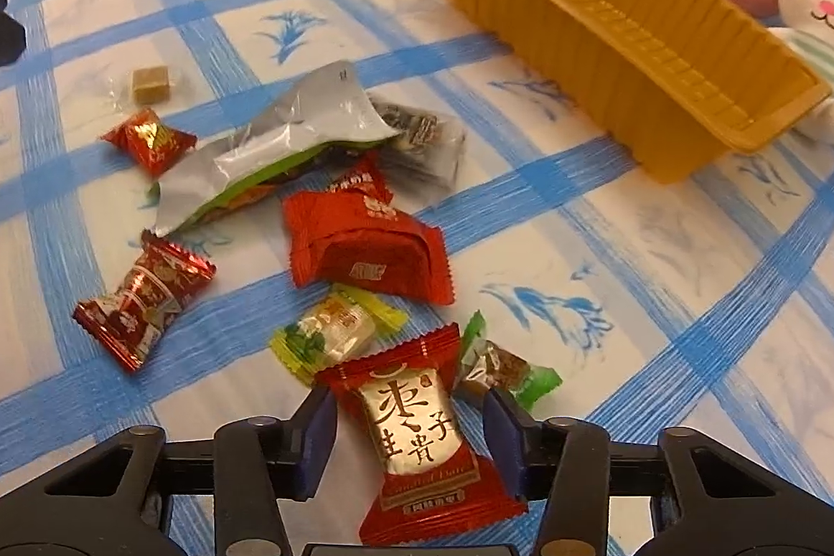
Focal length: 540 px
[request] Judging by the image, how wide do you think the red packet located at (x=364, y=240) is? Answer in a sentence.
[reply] It measures about 0.035 m.
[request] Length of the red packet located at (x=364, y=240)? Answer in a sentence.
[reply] It measures roughly 0.062 m.
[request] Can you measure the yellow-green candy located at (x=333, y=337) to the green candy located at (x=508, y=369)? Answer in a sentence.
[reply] The distance is about 0.063 m.
